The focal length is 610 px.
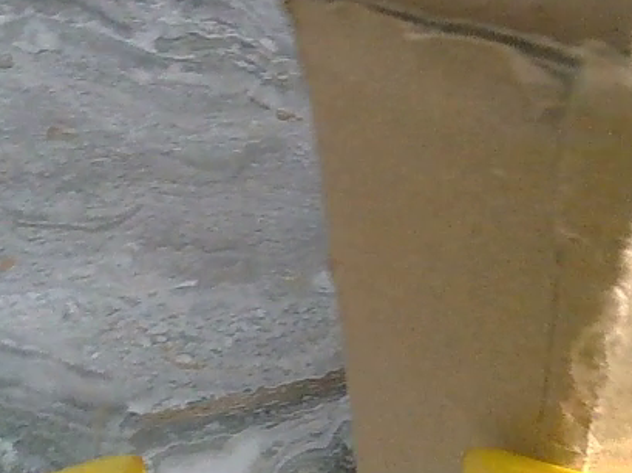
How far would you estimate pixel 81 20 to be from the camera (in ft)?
0.93

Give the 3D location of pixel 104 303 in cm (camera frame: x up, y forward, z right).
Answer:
(-2.4, 21.5, -7.7)

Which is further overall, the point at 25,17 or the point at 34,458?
the point at 25,17

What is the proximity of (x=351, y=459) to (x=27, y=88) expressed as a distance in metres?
0.20

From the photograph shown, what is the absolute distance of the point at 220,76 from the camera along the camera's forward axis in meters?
0.28

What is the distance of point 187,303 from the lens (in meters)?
0.22

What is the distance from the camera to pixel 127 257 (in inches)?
8.90

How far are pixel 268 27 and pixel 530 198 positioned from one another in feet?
0.83

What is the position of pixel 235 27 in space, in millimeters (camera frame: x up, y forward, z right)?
(102, 297, -39)

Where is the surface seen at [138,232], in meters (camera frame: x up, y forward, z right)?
(0.001, 0.232, -0.069)

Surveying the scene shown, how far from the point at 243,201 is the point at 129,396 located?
89 mm

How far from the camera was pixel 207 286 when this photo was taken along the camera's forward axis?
226mm

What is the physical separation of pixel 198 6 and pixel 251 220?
12.4 cm

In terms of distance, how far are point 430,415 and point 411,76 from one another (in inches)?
2.49

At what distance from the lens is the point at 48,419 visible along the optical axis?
0.631 feet

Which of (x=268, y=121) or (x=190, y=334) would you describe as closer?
(x=190, y=334)

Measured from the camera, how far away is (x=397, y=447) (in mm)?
132

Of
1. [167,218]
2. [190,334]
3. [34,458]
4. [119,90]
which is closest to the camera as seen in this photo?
[34,458]

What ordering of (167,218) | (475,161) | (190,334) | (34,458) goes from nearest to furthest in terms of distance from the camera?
(475,161)
(34,458)
(190,334)
(167,218)

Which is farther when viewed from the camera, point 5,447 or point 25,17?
point 25,17

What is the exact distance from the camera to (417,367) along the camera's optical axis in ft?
0.36

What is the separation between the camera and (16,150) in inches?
9.51

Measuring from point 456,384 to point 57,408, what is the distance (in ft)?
0.48
